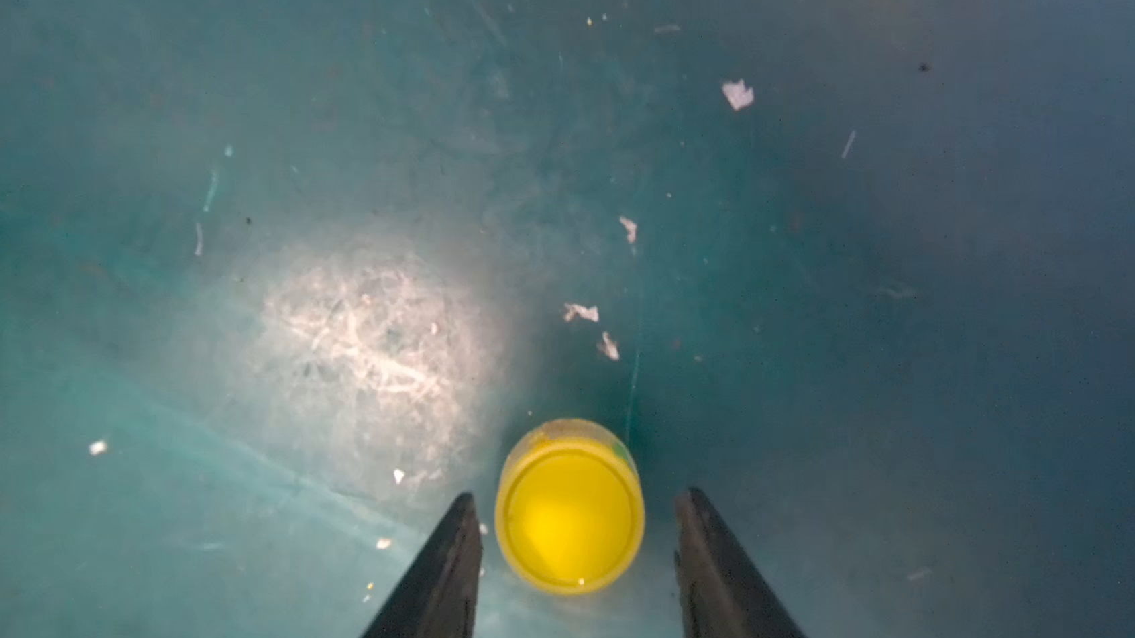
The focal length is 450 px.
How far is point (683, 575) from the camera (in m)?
0.094
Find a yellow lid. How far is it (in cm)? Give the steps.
Location: (571, 506)
Edges: (497, 507), (642, 507)
Span in the image = 642 - 497 = 145 px
True span: about 3.0 cm
Distance from the camera = focal length * true span / span in the image = 450 * 3.0 / 145 = 9.3 cm
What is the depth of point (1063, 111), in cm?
10.8
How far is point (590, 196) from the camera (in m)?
0.107
